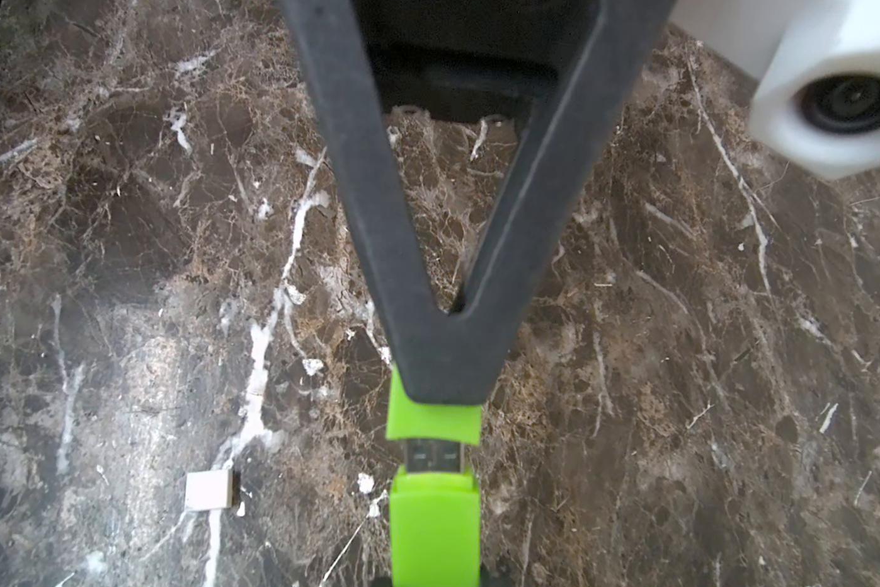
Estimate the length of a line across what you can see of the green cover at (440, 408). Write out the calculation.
Real size ≈ 1.8 cm
Opposite edges: (388, 404), (482, 412)
Size in pixels = sqrt((482 - 388)^2 + (412 - 404)^2) = 94 px
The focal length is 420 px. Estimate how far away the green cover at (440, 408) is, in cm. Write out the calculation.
Distance from the camera = focal length * real size / size in pixels = 420 * 1.8 / 94 = 8.0 cm
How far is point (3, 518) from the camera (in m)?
0.18
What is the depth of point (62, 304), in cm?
21.1
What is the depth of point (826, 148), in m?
0.10
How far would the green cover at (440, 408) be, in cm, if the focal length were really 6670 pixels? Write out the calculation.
Distance from the camera = focal length * real size / size in pixels = 6670 * 1.8 / 94 = 127.7 cm
